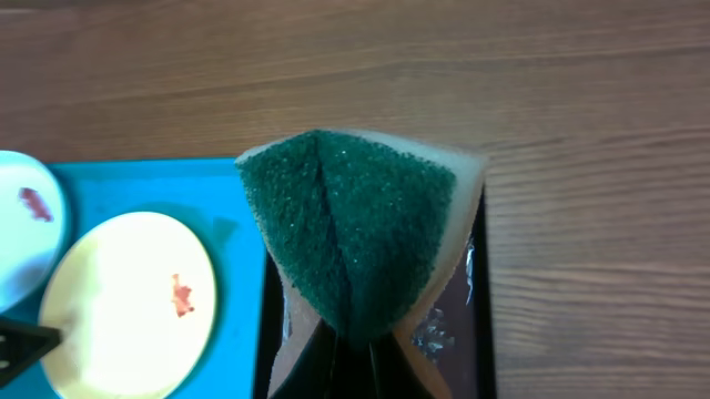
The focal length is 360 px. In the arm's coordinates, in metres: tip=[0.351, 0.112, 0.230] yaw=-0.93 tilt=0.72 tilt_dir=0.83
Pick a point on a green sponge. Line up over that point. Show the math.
Green sponge: at (350, 226)
Spot straight below the gripper: (396, 309)
Error right in the picture ≈ 0.003 m
Error up in the picture ≈ 0.024 m
Picture right, in the arm's axes = (cos(yaw), sin(yaw)) = (cos(-0.93), sin(-0.93)) = (0.598, -0.802)
Picture up, in the arm's axes = (-sin(yaw), cos(yaw)) = (0.802, 0.598)
Move = error right × picture right + error up × picture up = 0.003 × (0.598, -0.802) + 0.024 × (0.802, 0.598) = (0.021, 0.012) m
Goal = tip + move = (0.351, 0.112) + (0.021, 0.012) = (0.372, 0.124) m
Distance to move = √(0.021² + 0.012²) = 0.024 m
Lined up before the move (within 0.02 m)? 0.024 ≥ 0.02, so no
